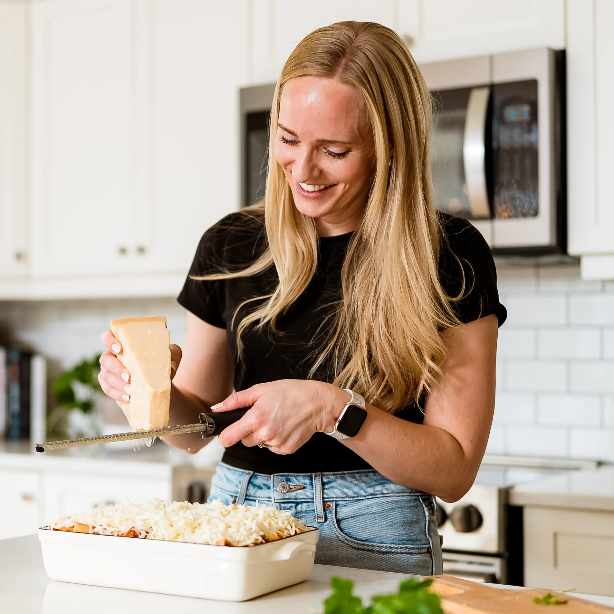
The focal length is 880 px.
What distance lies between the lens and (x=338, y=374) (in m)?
1.29

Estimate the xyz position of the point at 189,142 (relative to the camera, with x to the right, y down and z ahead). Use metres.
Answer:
(-0.35, -0.50, 2.67)

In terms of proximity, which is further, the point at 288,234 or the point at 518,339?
the point at 518,339

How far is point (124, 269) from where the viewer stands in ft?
9.16

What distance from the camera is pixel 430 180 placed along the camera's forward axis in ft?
4.54

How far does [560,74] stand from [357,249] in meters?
1.06

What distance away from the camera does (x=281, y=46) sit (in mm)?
2497

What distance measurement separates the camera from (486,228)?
7.12 ft

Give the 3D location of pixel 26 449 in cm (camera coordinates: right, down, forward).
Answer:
(-91, 46, 286)

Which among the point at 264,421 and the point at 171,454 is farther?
the point at 171,454

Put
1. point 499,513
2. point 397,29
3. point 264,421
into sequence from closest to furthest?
1. point 264,421
2. point 499,513
3. point 397,29

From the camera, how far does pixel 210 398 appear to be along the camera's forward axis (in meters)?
1.49

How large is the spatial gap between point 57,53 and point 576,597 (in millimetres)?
2535

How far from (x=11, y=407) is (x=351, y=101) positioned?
230 cm

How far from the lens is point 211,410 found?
3.61 feet

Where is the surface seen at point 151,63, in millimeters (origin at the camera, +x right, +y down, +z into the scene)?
(-479, -753, 2728)

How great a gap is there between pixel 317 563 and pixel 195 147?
5.64 ft

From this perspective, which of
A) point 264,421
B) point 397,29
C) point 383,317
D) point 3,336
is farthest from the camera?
point 3,336

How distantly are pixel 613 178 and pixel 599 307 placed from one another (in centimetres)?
46

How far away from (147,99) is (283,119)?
5.14 feet

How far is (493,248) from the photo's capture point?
2173 millimetres

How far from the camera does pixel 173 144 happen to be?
2691 mm

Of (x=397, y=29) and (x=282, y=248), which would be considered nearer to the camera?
(x=282, y=248)
